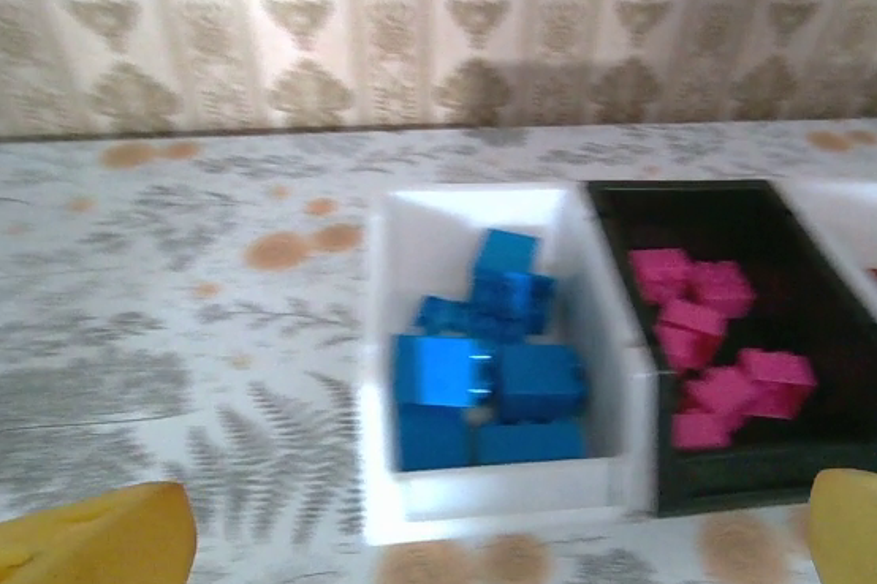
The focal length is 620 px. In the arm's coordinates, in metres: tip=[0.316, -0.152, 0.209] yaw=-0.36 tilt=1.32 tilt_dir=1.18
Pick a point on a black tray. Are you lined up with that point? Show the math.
Black tray: pixel (806, 314)
Spot straight below the gripper: below the picture
Gap right in the picture ≈ 0.178 m
Gap up in the picture ≈ 0.188 m
Picture right, in the arm's axes = (cos(yaw), sin(yaw)) = (cos(-0.36), sin(-0.36)) = (0.936, -0.352)
Picture up, in the arm's axes = (-sin(yaw), cos(yaw)) = (0.352, 0.936)
Move = gap right · picture right + gap up · picture up = 0.178 · (0.936, -0.352) + 0.188 · (0.352, 0.936) = (0.233, 0.113) m
Target = tip + move = (0.316, -0.152) + (0.233, 0.113) = (0.549, -0.039) m
Length of the move = √(0.233² + 0.113²) = 0.259 m
Lined up (within 0.02 m)? 0.259 ≥ 0.02, so no
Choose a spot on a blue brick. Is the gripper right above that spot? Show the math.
Blue brick: pixel (444, 372)
Spot straight below the gripper: below the picture
Gap right in the picture ≈ -0.011 m
Gap up in the picture ≈ 0.138 m
Picture right, in the arm's axes = (cos(yaw), sin(yaw)) = (cos(-0.36), sin(-0.36)) = (0.936, -0.352)
Picture up, in the arm's axes = (-sin(yaw), cos(yaw)) = (0.352, 0.936)
Move = gap right · picture right + gap up · picture up = -0.011 · (0.936, -0.352) + 0.138 · (0.352, 0.936) = (0.038, 0.133) m
Target = tip + move = (0.316, -0.152) + (0.038, 0.133) = (0.354, -0.019) m
Length of the move = √(0.038² + 0.133²) = 0.138 m
Lined up (within 0.02 m)? 0.138 ≥ 0.02, so no
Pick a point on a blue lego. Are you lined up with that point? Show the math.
Blue lego: pixel (553, 440)
Spot straight below the gripper: below the picture
Gap right in the picture ≈ 0.040 m
Gap up in the picture ≈ 0.118 m
Picture right, in the arm's axes = (cos(yaw), sin(yaw)) = (cos(-0.36), sin(-0.36)) = (0.936, -0.352)
Picture up, in the arm's axes = (-sin(yaw), cos(yaw)) = (0.352, 0.936)
Move = gap right · picture right + gap up · picture up = 0.040 · (0.936, -0.352) + 0.118 · (0.352, 0.936) = (0.079, 0.096) m
Target = tip + move = (0.316, -0.152) + (0.079, 0.096) = (0.395, -0.056) m
Length of the move = √(0.079² + 0.096²) = 0.124 m
Lined up (within 0.02 m)? 0.124 ≥ 0.02, so no
